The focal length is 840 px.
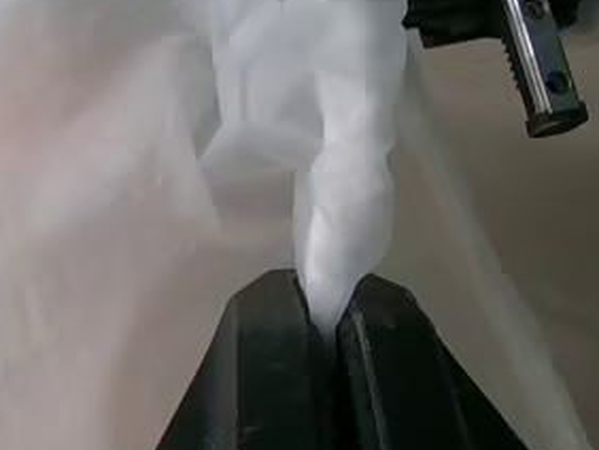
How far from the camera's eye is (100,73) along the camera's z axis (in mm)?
118

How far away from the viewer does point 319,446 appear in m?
0.065

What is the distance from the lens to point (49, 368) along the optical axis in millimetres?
103

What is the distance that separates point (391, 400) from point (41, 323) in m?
0.054

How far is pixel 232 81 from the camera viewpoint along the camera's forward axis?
0.369 feet

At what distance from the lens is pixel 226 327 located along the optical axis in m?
0.078

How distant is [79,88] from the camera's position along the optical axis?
117 millimetres

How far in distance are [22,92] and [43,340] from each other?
0.035m

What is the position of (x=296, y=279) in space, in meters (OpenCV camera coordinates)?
(0.000, 0.006, 0.087)

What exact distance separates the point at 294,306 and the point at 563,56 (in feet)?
0.374

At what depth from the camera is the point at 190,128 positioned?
11.6 centimetres

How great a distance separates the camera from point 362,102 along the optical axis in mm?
93

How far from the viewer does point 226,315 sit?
7.9cm

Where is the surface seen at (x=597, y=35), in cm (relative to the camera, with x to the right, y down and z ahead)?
(6.7, -4.3, 19.5)

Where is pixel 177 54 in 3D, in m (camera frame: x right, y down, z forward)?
(-0.017, -0.024, 0.119)
